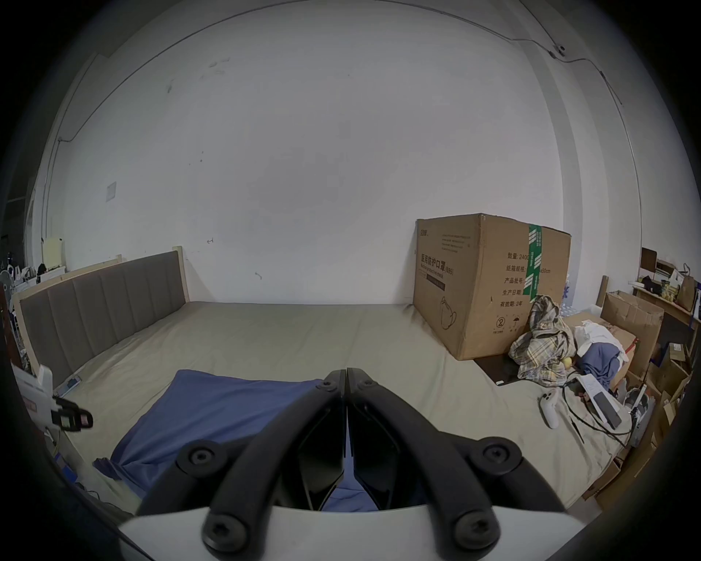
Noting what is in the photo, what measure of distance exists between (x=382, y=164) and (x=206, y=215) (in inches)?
43.33

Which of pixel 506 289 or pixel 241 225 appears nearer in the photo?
pixel 506 289

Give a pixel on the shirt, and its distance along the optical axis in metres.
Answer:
[211, 409], 0.383 metres

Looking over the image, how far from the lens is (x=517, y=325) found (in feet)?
1.960

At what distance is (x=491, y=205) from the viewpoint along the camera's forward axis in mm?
1062

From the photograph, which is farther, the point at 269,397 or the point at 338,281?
the point at 338,281

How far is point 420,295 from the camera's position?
1083 millimetres

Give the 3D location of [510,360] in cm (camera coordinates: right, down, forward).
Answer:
(58.9, 29.1, 57.8)

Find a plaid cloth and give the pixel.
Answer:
(543, 340)

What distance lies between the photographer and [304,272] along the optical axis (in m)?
1.159

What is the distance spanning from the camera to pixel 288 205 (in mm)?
1066

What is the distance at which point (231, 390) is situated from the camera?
1.525 feet

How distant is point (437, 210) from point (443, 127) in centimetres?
54.7

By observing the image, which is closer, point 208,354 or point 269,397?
point 269,397

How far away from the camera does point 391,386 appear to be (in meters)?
0.525

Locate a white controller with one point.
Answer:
(549, 407)

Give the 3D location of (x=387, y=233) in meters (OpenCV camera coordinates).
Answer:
(0.206, -0.264, 1.114)

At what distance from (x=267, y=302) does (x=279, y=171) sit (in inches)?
30.30

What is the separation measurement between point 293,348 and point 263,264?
626 mm

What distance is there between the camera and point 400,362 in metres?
0.637
